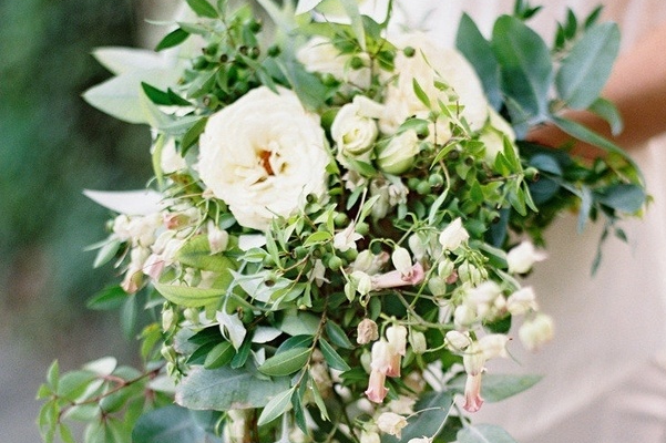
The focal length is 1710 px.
Tell me how far into the scene the white garden rose seen at column 264, row 156 sits, measured from the camera. Give it in inches. No need to be exact. Reply in plain English.

It's about 38 in away.

Based on this photo, what's the distance between the white garden rose seen at column 264, row 156 and the cascading bouquet seen at column 339, row 328 in inches? No need to be exact. Reply in plain English.

I get 4 in.

Estimate depth: the cascading bouquet seen at column 339, row 328. Give it in inches. No need to be exact. Reply in plain English.

37 in from the camera.

Point column 438, row 13 or point column 255, row 340, which one's closer? Reply in plain English.

Point column 255, row 340 is nearer the lens.

What's the camera's distance to point column 267, row 122 in inches? No need to be exact. Reply in plain English.

Depth: 37 in.

